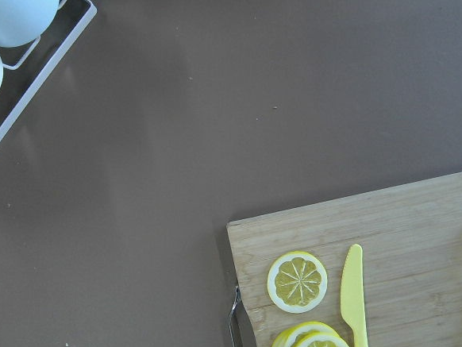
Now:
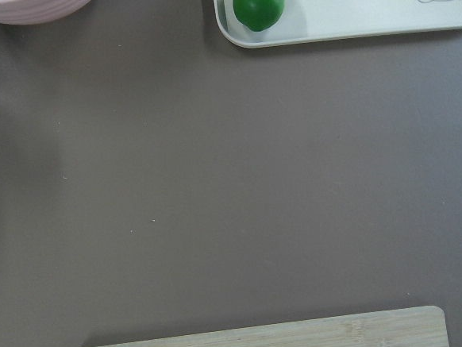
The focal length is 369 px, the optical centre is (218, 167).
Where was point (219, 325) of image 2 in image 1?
[346, 191]
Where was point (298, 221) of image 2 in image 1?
[408, 93]
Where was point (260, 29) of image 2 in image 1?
out of view
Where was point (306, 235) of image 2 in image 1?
[417, 105]
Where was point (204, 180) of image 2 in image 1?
[317, 65]
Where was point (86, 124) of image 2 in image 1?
[201, 26]
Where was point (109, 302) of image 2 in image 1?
[247, 181]
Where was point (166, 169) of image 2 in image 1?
[281, 59]
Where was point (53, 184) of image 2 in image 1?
[182, 85]
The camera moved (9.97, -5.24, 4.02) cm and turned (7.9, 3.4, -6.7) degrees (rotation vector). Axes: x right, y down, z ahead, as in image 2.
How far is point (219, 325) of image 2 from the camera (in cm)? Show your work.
Same point in image 1: (346, 191)
Lens distortion: small
Corrected for the turn = (346, 191) rotated by (-7.9, -3.4, 6.7) degrees = (318, 256)
Parallax in x = 318 - 219 = 99 px
Pixels from centre = 318 - 218 = 100 px
Depth = (focal length * move right - pixels from centre * move ahead) / parallax = (369 * 9.97 - 100 * 4.02) / 99 = (3678.93 - 402) / 99 = 3276.93 / 99 = 33.1 cm
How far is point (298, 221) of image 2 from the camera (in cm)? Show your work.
Same point in image 1: (408, 93)
Lens distortion: small
Corrected for the turn = (408, 93) rotated by (-7.9, -3.4, 6.7) degrees = (383, 166)
Parallax in x = 383 - 298 = 85 px
Pixels from centre = 383 - 218 = 165 px
Depth = (focal length * move right - pixels from centre * move ahead) / parallax = (369 * 9.97 - 165 * 4.02) / 85 = (3678.93 - 663.3) / 85 = 3015.63 / 85 = 35.5 cm
